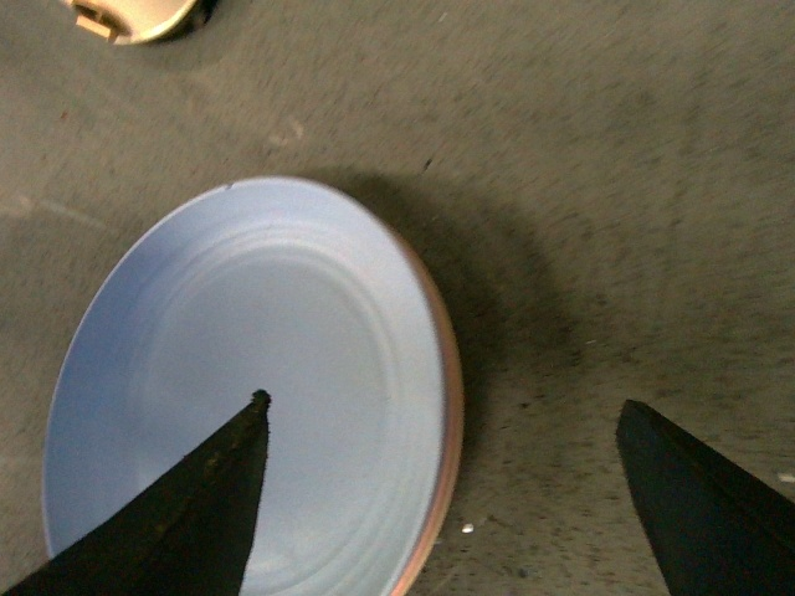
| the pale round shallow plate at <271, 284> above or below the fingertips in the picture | above |
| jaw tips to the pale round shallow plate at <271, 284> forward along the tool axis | 0.149 m |
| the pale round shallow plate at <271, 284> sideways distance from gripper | left by 0.074 m |
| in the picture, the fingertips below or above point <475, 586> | above |
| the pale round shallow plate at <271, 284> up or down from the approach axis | down |
